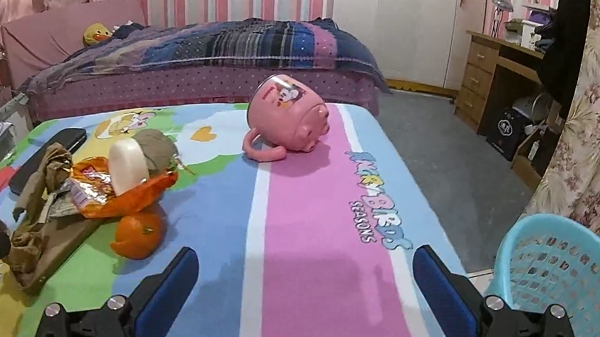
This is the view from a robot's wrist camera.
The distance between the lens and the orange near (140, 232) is 6.4 inches.
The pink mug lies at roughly 10.4 inches from the camera.
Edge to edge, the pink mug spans 3.6 inches.
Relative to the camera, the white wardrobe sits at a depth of 75.3 inches.
